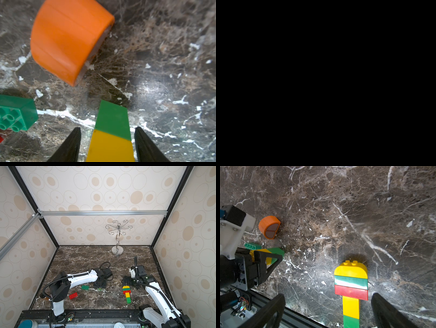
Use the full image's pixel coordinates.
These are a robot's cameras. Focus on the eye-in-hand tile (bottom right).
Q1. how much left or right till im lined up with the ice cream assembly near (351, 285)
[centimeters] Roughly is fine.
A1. Close to 4cm right.

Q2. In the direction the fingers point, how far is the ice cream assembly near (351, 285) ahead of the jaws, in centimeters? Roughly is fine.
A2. The ice cream assembly near (351, 285) is 6cm ahead.

